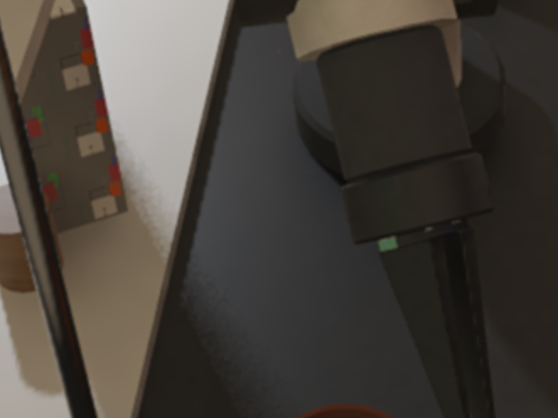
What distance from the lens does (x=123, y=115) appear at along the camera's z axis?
126.4 centimetres

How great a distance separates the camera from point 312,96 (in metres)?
1.229

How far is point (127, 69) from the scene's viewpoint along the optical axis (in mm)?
1297

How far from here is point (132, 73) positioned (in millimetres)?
1294

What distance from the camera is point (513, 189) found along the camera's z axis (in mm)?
1203

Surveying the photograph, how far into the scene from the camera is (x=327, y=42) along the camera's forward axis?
35.26 inches

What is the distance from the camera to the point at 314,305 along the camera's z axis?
1.148 m
